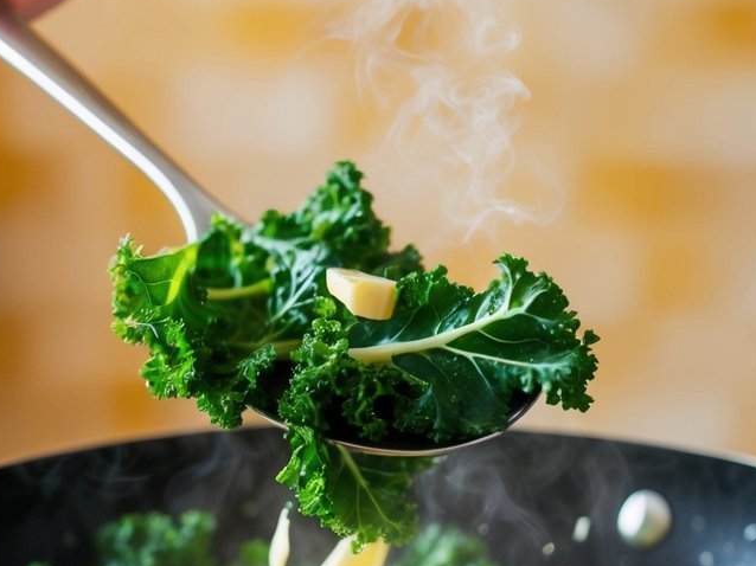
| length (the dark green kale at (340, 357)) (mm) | 143 |
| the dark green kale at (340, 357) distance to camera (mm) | 641 |
